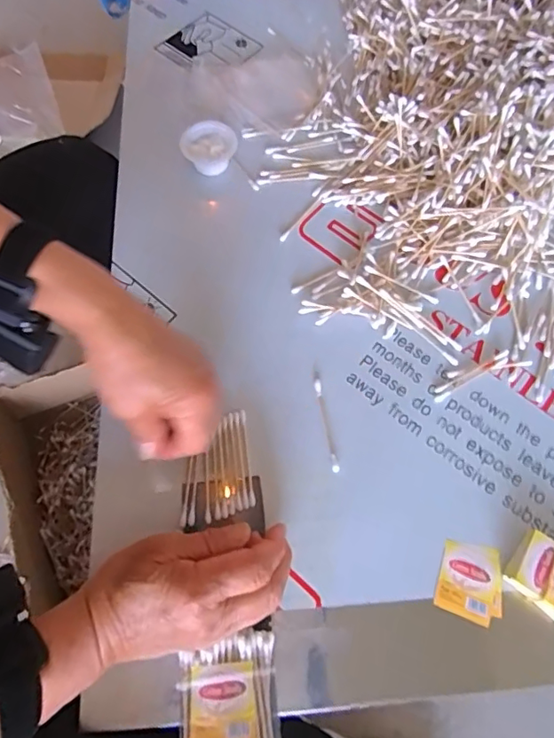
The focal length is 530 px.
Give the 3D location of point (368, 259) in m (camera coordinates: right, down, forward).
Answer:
(0.082, -0.100, 0.461)

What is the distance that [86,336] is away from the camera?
1.035ft

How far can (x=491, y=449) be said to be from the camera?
1.418 feet

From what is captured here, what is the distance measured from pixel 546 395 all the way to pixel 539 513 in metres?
0.10

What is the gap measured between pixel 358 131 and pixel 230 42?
8.03 inches

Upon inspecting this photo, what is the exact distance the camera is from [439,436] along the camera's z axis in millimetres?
434

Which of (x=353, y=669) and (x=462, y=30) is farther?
(x=462, y=30)

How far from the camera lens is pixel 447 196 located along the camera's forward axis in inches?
18.55

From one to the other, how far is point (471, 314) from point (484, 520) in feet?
0.56

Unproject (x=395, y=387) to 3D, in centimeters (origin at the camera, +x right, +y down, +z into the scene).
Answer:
(9.9, 1.2, 44.7)

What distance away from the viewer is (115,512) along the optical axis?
1.335 feet

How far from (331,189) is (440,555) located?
33.2cm

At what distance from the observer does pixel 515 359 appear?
45.2cm

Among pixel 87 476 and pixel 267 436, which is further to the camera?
pixel 87 476

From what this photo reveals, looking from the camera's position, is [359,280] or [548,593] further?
[359,280]

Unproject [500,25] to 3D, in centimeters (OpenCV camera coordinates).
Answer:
(22.4, -34.6, 48.8)

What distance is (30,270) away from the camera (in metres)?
0.31

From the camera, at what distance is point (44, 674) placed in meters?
0.31

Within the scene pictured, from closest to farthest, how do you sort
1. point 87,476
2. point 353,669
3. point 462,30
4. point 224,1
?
point 353,669 < point 462,30 < point 224,1 < point 87,476

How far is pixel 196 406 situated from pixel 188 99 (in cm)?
37.8

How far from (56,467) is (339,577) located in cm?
56.0

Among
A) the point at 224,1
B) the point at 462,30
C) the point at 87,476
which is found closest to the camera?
the point at 462,30

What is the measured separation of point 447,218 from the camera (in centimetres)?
47.1
